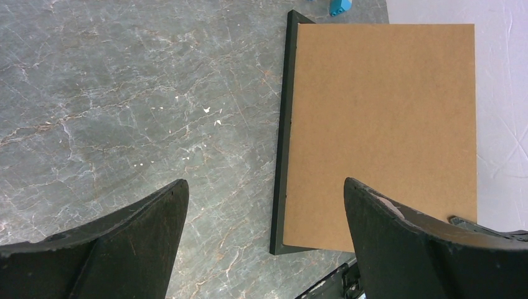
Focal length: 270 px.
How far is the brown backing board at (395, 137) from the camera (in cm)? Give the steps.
Real size ≈ 29.9 cm
Endpoints: (289, 137), (475, 137)
Size in the image = 475 − 289 = 186 px
Depth = focal length × real size ÷ size in the image = 270 × 29.9 ÷ 186 = 43.4 cm
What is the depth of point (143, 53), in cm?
34.1
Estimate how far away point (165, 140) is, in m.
0.35
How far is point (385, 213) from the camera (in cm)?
9.5
